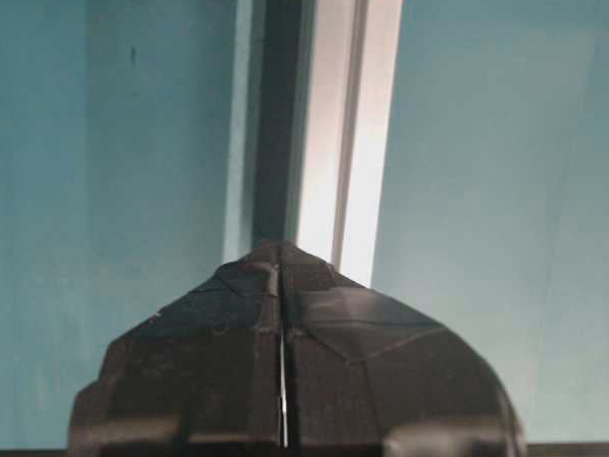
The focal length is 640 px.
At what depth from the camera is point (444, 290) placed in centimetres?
32.0

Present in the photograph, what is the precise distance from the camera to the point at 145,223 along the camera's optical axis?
29.5cm

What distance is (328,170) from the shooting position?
23.7cm

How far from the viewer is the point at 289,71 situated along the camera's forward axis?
282 mm

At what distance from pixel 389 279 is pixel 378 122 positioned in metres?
0.11

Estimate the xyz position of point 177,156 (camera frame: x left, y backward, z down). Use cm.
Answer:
(5.7, -28.9, -3.3)

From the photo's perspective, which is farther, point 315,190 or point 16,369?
point 16,369

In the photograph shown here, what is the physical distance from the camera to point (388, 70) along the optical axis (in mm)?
228

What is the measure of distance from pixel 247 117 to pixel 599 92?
163 millimetres

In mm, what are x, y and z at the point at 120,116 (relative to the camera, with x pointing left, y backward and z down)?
(81, -282, -49)

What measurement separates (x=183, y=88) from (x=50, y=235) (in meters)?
0.09

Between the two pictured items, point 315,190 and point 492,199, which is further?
point 492,199

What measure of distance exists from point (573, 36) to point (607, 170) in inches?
2.59

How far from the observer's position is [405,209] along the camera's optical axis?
12.11 inches

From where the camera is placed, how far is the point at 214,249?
0.988 feet

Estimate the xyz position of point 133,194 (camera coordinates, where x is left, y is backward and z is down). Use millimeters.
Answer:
(78, -291, -15)

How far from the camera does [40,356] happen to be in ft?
1.01

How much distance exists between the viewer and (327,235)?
0.24 m

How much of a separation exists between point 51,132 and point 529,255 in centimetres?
23.3

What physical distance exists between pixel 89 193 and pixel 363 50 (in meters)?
0.14
